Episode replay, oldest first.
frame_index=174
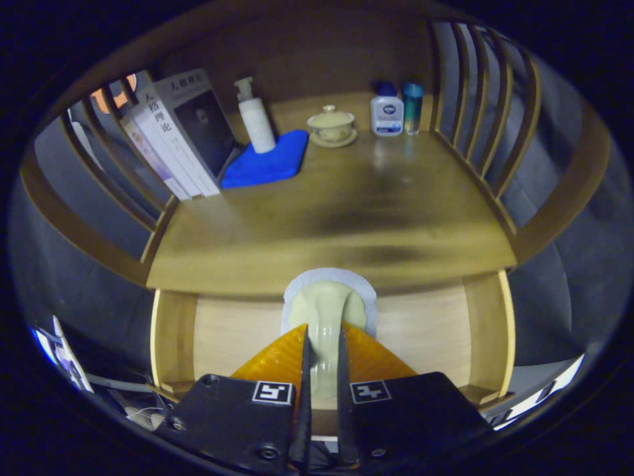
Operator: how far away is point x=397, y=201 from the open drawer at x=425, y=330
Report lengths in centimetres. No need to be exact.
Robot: 22
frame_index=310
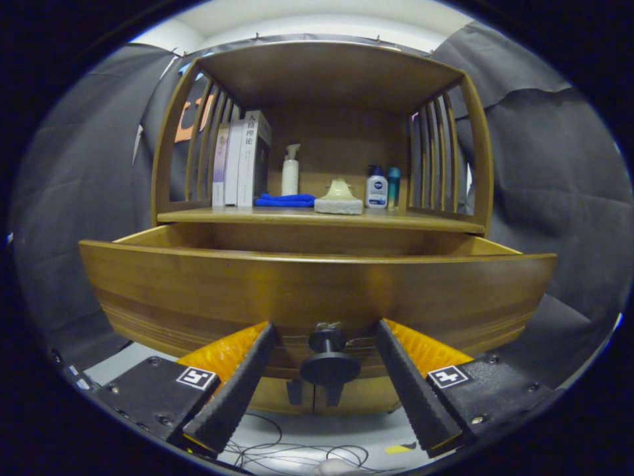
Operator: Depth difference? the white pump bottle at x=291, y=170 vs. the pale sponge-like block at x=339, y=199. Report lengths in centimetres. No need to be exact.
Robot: 24
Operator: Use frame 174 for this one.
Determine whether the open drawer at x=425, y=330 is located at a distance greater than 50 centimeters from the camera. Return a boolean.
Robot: false
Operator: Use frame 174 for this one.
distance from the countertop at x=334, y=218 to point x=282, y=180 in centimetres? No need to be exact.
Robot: 12
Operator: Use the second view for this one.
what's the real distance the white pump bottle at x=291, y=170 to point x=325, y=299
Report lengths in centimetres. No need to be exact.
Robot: 49
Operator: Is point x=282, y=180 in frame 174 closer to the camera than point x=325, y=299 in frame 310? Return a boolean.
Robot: false
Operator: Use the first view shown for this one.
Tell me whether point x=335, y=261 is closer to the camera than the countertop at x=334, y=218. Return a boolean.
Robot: true
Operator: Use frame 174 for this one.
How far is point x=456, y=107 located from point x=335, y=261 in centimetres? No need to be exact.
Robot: 35
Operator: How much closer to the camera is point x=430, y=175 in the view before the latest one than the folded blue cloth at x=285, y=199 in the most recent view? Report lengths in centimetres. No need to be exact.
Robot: 19
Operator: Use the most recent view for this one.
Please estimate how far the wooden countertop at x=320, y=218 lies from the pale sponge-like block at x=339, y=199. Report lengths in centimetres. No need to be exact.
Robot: 5
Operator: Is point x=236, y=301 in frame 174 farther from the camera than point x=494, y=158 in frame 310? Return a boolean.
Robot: false
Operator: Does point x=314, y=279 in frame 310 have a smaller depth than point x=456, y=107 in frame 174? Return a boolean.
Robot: true
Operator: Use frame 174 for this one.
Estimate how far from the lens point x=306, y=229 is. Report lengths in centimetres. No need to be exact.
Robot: 26
